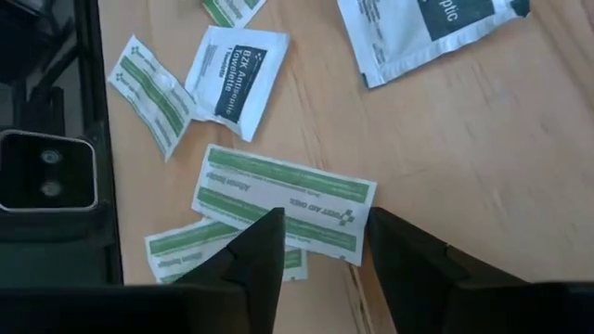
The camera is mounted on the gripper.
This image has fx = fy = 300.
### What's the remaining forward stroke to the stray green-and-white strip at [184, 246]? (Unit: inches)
1.1 in

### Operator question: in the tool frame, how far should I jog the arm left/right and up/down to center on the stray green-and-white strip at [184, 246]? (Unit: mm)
Left 69 mm, down 34 mm

